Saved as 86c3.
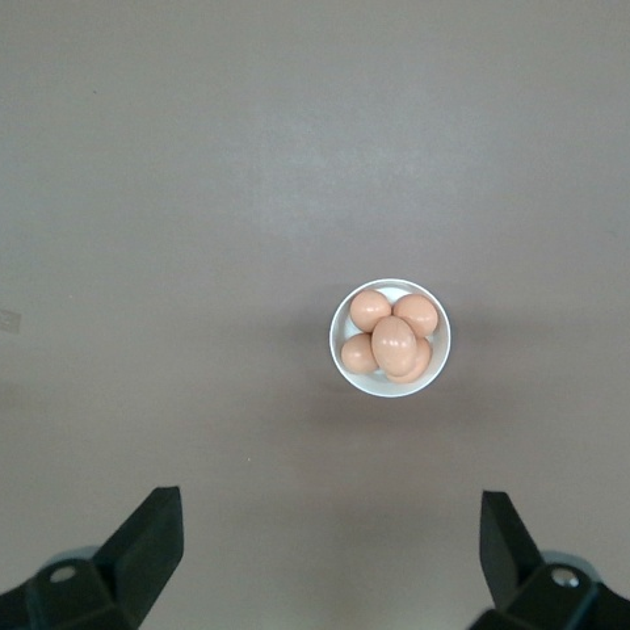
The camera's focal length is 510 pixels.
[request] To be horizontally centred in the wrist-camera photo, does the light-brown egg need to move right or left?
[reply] left
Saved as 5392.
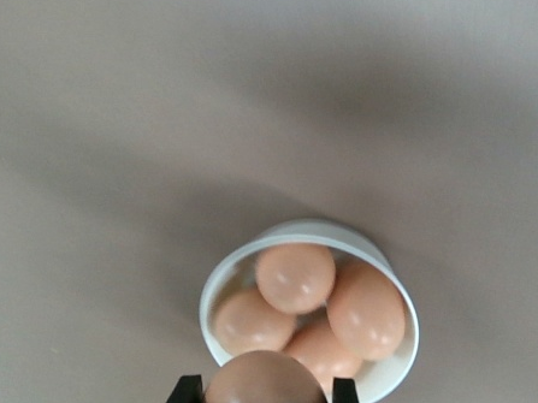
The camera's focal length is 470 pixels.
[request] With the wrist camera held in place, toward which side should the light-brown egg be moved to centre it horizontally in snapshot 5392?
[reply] left
